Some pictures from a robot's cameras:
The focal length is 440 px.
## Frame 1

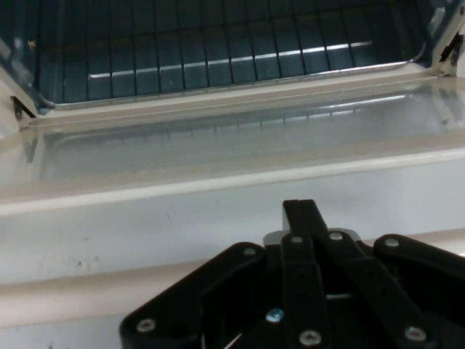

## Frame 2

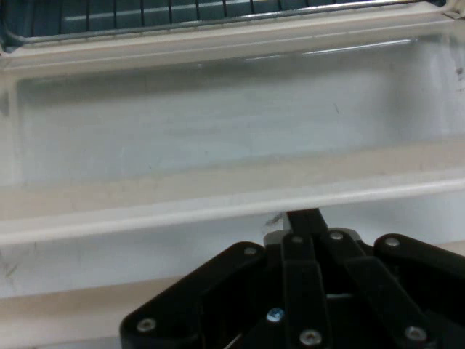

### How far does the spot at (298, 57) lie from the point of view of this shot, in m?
That's 0.384 m.

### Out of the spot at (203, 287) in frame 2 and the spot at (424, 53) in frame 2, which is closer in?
The nearer one is the spot at (203, 287) in frame 2.

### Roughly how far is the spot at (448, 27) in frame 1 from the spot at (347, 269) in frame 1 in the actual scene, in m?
About 0.326 m, straight-line.

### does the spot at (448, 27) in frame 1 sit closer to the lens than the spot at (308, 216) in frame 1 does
No

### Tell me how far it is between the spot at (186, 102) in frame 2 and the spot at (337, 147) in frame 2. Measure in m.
About 0.132 m.

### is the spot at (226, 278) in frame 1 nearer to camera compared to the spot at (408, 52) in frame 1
Yes

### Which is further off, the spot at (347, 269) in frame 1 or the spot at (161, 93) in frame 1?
The spot at (161, 93) in frame 1 lies farther out.

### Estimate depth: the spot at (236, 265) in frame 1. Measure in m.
Looks like 0.134 m.

